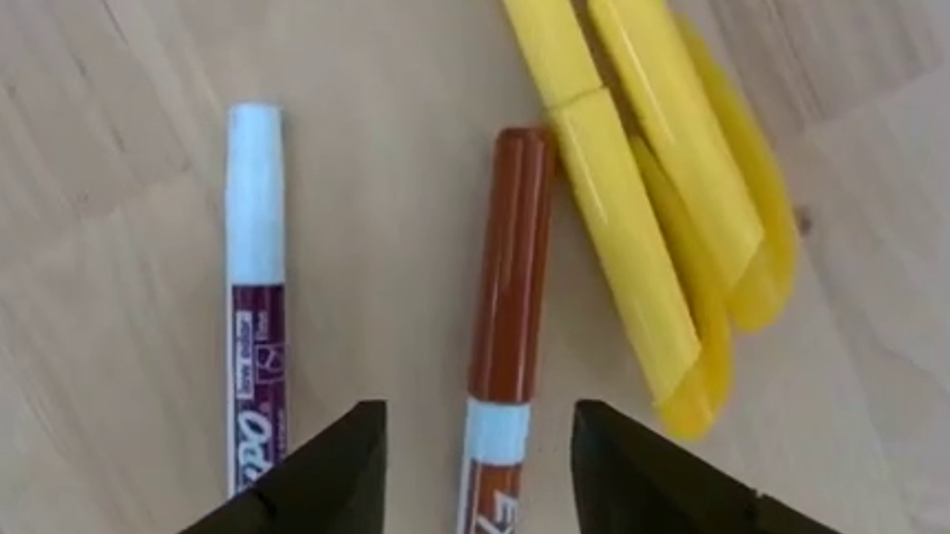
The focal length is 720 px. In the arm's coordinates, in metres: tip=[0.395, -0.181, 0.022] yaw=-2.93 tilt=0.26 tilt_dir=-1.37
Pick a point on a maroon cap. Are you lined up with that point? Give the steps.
Maroon cap: at (509, 285)
Where the gripper would land: (475, 420)
Error right in the picture ≈ 0.005 m
Error up in the picture ≈ 0.022 m
Picture right, in the arm's axes = (cos(yaw), sin(yaw)) = (cos(-2.93), sin(-2.93)) = (-0.978, -0.210)
Picture up, in the arm's axes = (-sin(yaw), cos(yaw)) = (0.210, -0.978)
Move = error right × picture right + error up × picture up = 0.005 × (-0.978, -0.210) + 0.022 × (0.210, -0.978) = (0.000, -0.023) m
New position = tip + move = (0.395, -0.181) + (0.000, -0.023) = (0.395, -0.204) m
Length of the move = √(0.000² + (-0.023)²) = 0.023 m
Lined up (within 0.02 m)? 0.023 ≥ 0.02, so no
